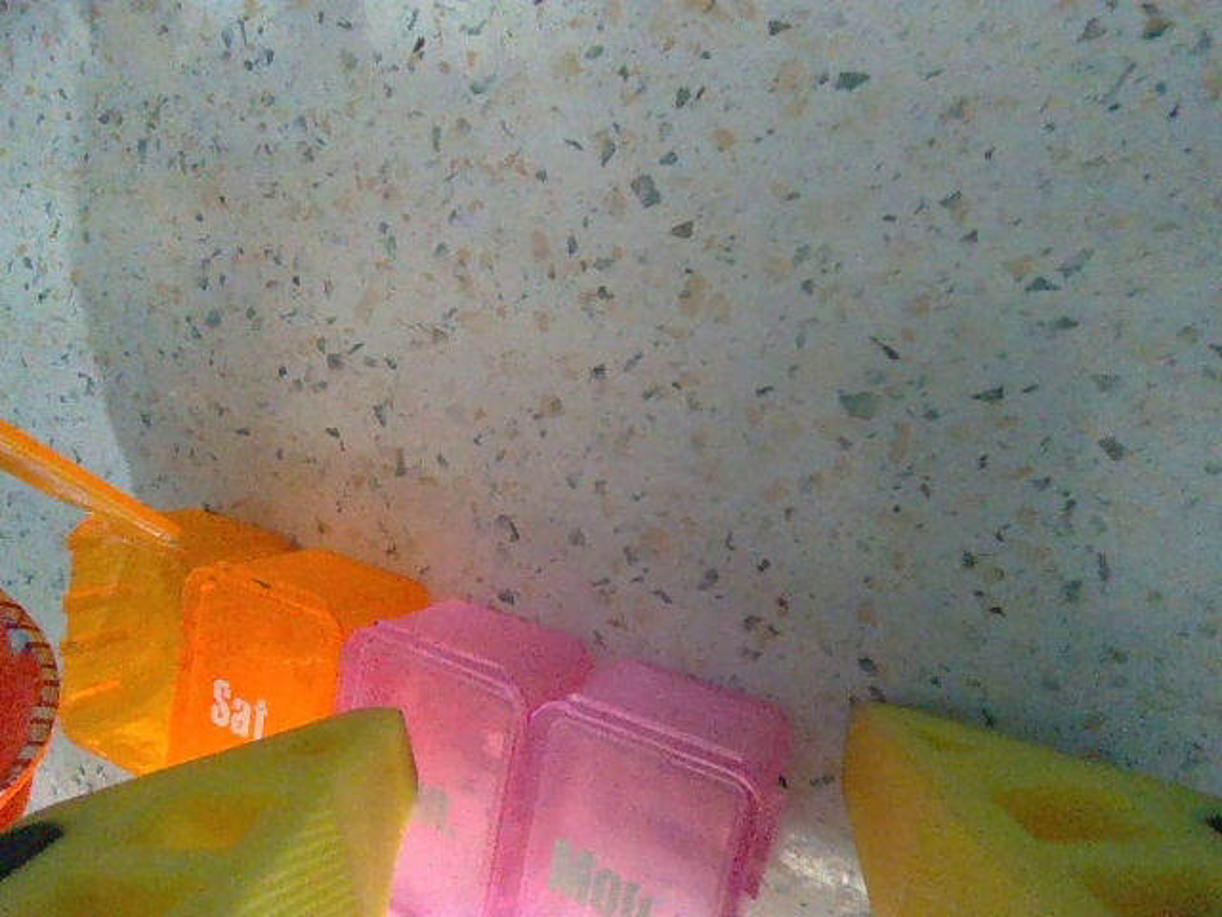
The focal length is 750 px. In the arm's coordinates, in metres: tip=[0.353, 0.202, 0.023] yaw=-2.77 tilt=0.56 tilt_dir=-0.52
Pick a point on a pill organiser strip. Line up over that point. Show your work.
Pill organiser strip: at (459, 700)
Spot straight below the gripper: (624, 743)
Gap right in the image ≈ -0.018 m
Gap up in the image ≈ 0.007 m
Image right, in the arm's axes = (cos(yaw), sin(yaw)) = (cos(-2.77), sin(-2.77)) = (-0.932, -0.363)
Image up, in the arm's axes = (-sin(yaw), cos(yaw)) = (0.363, -0.932)
Move = gap right × image right + gap up × image up = -0.018 × (-0.932, -0.363) + 0.007 × (0.363, -0.932) = (0.019, 0.000) m
Goal = tip + move = (0.353, 0.202) + (0.019, 0.000) = (0.372, 0.202) m
Distance to move = √(0.019² + 0.000²) = 0.019 m
Lined up before the move (within 0.02 m)? 0.019 < 0.02, so yes
